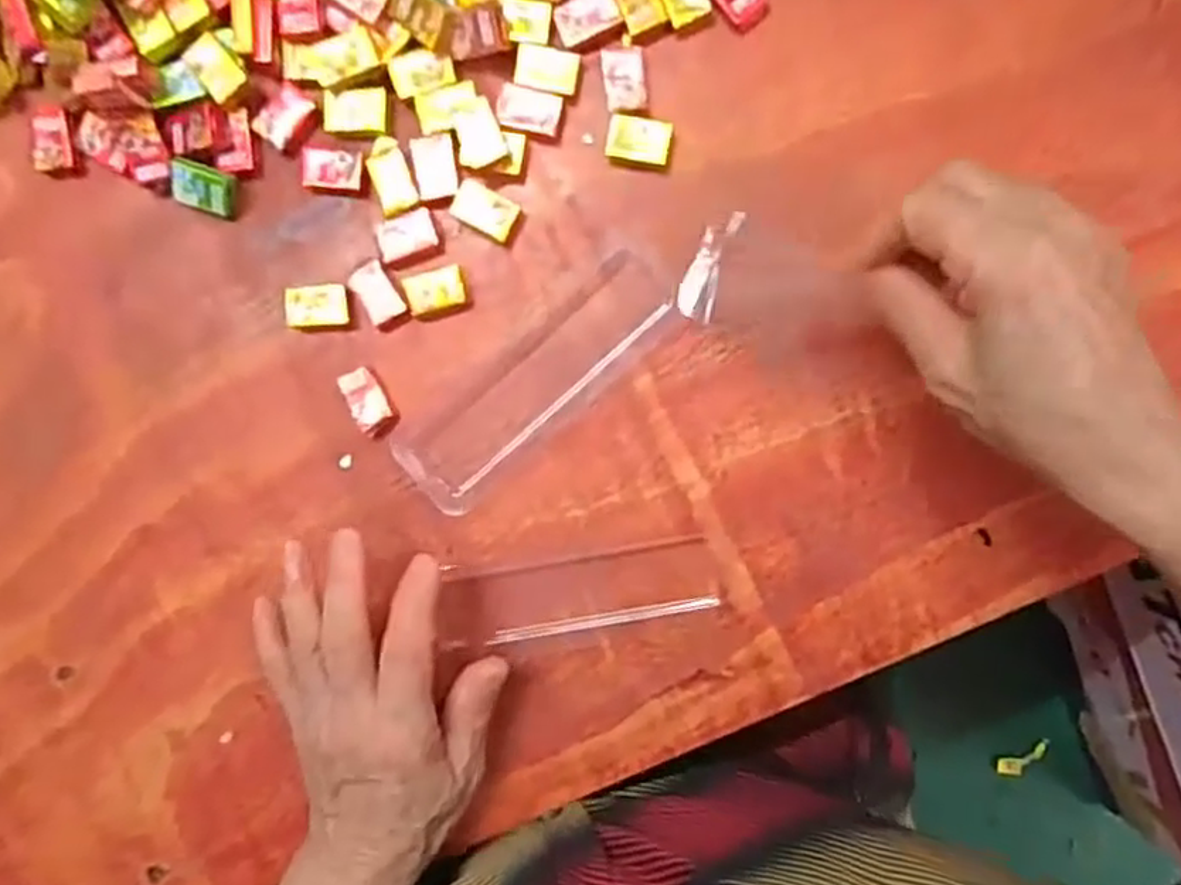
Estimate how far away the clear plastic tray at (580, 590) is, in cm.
38.4
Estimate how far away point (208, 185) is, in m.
0.365
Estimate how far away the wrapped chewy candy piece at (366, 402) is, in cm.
37.7
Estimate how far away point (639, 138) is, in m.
0.358
